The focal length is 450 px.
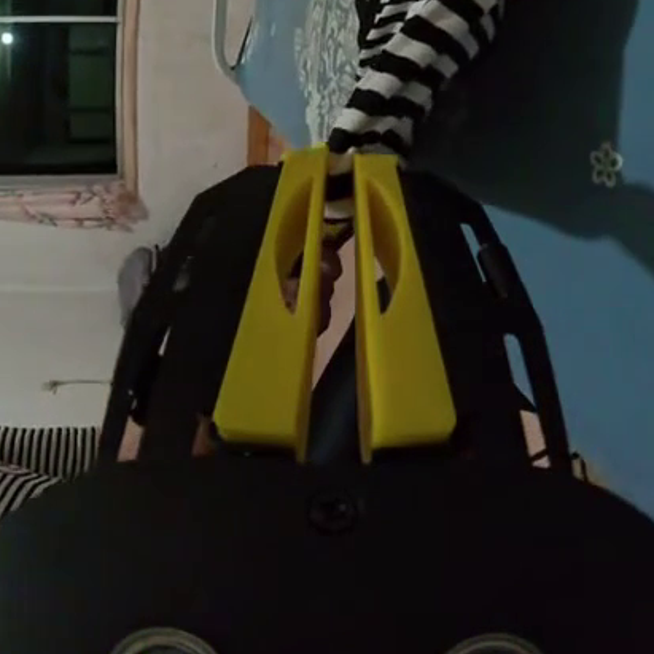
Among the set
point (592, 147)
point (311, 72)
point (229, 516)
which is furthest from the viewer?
point (311, 72)

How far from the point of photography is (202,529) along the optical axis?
0.054 m

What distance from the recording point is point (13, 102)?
116.95 inches

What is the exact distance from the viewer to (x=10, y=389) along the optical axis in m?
3.196

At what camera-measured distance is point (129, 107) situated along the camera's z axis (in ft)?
9.960

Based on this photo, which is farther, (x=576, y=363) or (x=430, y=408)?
(x=576, y=363)

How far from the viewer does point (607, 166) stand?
212 millimetres

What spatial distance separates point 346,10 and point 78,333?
12.504 feet

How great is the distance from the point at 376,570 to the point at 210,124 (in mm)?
3750

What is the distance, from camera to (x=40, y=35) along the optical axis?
269.1 centimetres

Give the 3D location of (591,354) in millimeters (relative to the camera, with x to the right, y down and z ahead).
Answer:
(162, 26, 258)

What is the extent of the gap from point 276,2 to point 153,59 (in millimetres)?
2753

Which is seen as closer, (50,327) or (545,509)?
(545,509)

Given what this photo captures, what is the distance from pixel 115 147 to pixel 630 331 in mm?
4076

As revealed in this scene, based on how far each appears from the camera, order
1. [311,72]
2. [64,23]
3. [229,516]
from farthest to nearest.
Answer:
[64,23], [311,72], [229,516]

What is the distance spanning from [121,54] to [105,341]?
7.777ft

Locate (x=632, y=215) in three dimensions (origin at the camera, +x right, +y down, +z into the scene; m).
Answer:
(0.167, -0.049, 0.207)

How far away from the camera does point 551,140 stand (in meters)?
0.243

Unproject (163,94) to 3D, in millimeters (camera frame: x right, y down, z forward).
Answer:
(-1326, -1748, 3048)

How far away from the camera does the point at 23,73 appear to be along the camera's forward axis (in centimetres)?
284.6

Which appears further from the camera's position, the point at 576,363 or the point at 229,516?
the point at 576,363

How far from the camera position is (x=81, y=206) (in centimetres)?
334.5

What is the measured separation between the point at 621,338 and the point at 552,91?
0.156 m
